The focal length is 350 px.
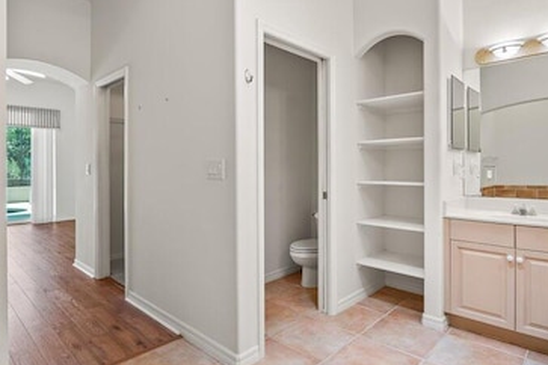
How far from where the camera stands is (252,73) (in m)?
2.11

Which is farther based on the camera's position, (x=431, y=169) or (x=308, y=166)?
(x=308, y=166)

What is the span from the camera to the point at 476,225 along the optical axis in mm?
2493

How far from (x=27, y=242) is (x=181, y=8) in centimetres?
481

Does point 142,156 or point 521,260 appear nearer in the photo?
point 521,260

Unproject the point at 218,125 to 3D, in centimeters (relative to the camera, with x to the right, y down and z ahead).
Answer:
(-35, -36, 216)

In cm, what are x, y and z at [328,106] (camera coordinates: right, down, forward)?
(42, -61, 274)

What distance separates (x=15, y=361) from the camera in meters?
2.18

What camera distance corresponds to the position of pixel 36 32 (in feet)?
10.7

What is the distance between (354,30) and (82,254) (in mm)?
3720

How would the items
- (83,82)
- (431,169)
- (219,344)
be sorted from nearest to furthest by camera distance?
(219,344) → (431,169) → (83,82)

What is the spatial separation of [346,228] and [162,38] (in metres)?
2.09

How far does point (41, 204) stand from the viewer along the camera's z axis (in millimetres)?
7143

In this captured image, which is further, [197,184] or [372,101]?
[372,101]

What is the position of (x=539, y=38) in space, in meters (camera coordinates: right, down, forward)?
(1.96, -1.08, 2.59)

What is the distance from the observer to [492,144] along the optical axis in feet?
9.44

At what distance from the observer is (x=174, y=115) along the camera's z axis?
2502mm

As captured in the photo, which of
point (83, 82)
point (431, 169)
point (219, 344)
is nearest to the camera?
point (219, 344)

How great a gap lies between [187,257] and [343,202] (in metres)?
1.29

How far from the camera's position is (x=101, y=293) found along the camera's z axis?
10.8 ft

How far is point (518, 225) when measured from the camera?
233cm

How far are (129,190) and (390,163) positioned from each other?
2382 millimetres

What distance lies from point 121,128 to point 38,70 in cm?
98
